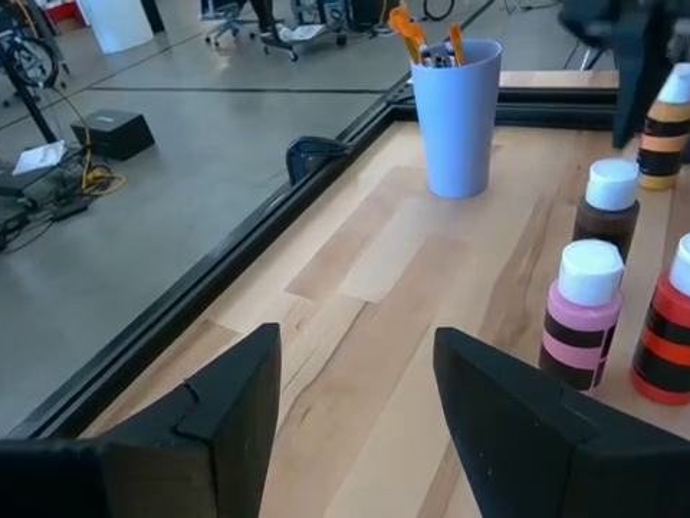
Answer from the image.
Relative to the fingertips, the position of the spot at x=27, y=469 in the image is lower.
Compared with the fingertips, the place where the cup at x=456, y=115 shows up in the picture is higher.
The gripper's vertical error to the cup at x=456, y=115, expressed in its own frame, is 4 cm up.
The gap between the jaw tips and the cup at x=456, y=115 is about 34 cm.
